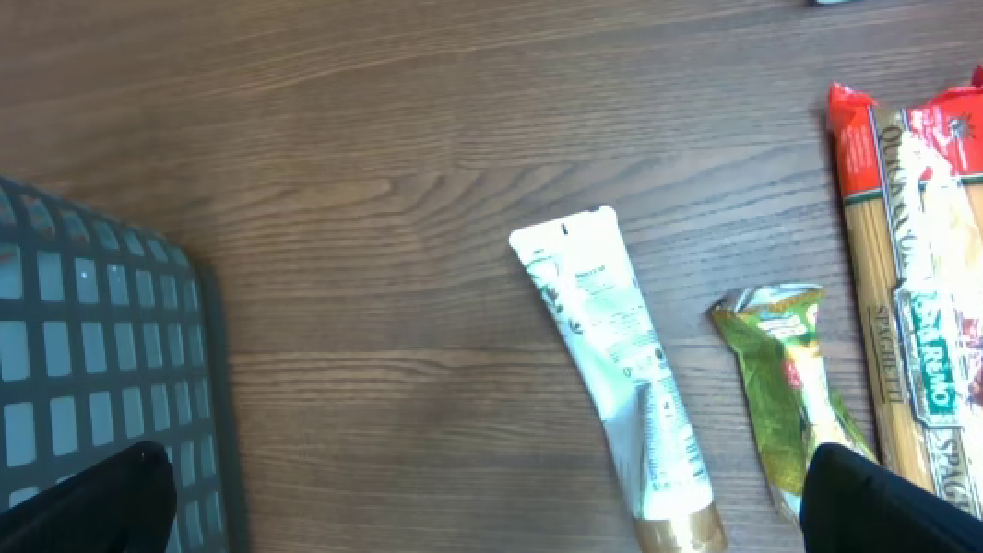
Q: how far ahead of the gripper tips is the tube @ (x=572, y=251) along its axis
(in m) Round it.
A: 0.27 metres along the approach axis.
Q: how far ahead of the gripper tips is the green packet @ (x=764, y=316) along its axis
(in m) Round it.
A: 0.21 metres along the approach axis.
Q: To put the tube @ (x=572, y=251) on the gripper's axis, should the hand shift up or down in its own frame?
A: The gripper should go down.
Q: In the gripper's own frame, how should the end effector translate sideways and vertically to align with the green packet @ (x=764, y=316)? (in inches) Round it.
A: Shift 6 inches right and 4 inches down.
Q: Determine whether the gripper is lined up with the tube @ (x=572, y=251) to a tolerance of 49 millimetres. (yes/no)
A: no
